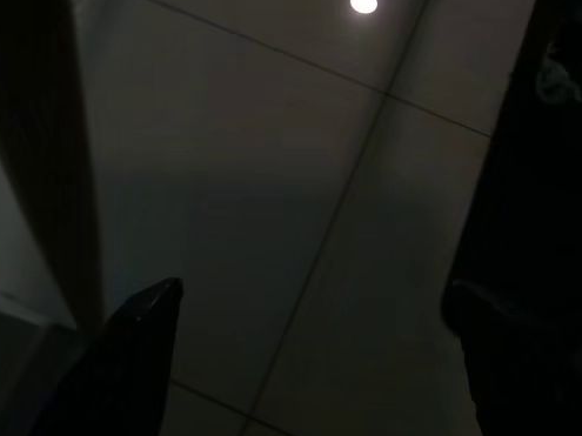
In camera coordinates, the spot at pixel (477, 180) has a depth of 81.9 cm.
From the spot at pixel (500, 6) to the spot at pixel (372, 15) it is 26.2 cm.
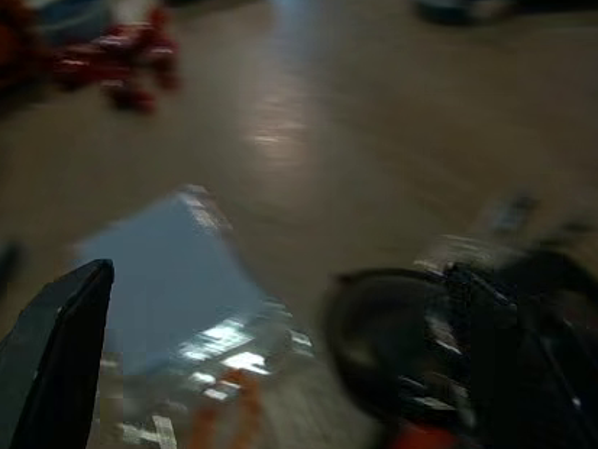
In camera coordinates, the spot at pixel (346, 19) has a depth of 36.7 cm.
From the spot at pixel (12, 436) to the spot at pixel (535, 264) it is 15.1 cm.
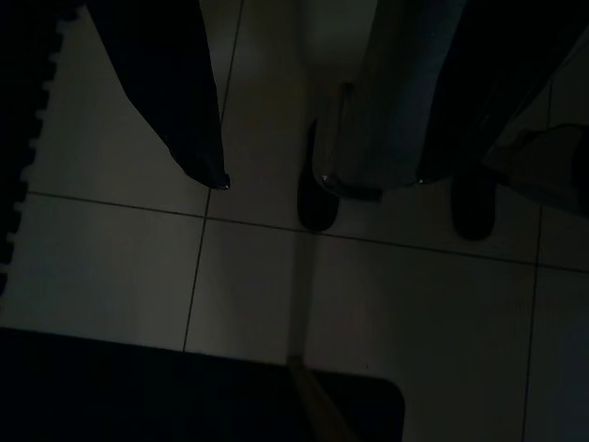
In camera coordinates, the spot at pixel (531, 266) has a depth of 65.1 cm.
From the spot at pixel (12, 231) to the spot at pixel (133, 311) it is 26.2 cm.
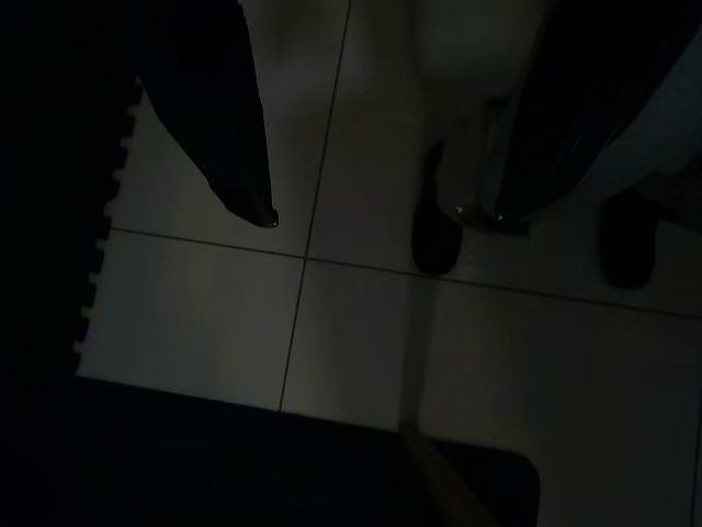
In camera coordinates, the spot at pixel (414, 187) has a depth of 66.8 cm.
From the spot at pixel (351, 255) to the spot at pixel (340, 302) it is 7.4 cm.
